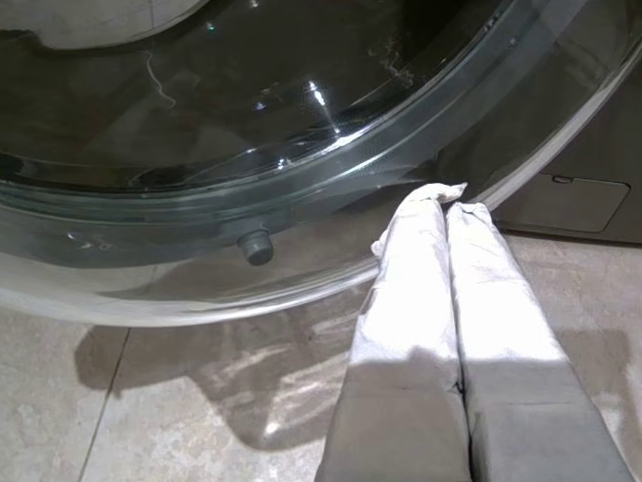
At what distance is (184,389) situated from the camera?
75.6 cm

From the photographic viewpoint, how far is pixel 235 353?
773mm

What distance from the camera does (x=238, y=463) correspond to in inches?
27.78

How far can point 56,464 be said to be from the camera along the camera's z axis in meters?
0.72

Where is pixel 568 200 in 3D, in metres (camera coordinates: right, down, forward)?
(0.311, -0.052, 0.723)

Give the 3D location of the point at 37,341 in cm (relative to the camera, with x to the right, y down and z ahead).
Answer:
(-35.8, 12.8, 80.6)

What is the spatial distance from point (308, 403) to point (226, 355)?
4.82 inches

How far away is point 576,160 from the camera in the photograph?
2.151ft

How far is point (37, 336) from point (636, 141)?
0.76 meters

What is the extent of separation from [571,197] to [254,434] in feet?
1.58

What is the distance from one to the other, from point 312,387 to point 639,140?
474mm

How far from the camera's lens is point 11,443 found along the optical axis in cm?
74.2

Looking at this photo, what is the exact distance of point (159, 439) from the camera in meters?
0.73

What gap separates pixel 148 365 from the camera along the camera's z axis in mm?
775

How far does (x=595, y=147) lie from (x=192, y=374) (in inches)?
21.63

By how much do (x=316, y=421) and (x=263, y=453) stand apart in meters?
0.07

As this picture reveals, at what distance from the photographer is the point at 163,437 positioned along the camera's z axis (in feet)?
2.39

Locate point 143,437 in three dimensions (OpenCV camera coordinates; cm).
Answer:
(-20.7, 23.2, 73.1)
